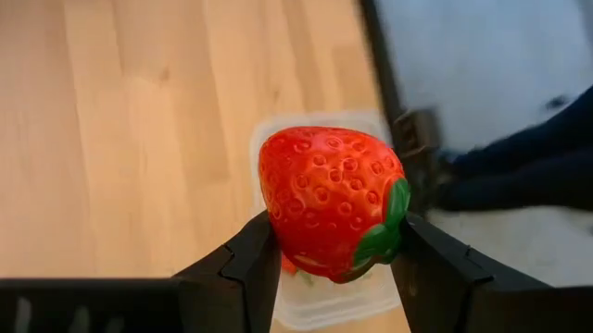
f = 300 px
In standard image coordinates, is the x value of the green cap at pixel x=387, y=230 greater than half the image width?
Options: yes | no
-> yes
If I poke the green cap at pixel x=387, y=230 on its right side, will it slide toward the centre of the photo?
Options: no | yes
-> yes
